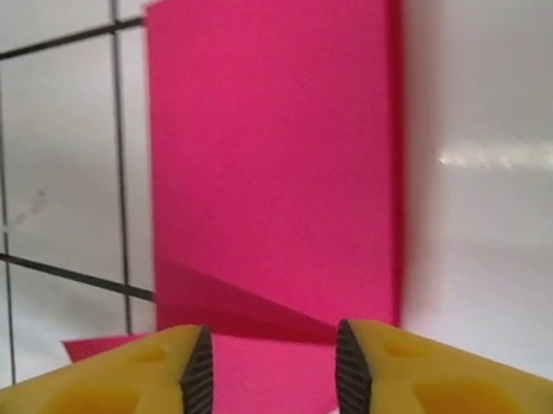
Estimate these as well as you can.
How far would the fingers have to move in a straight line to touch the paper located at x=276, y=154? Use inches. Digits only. 2.8
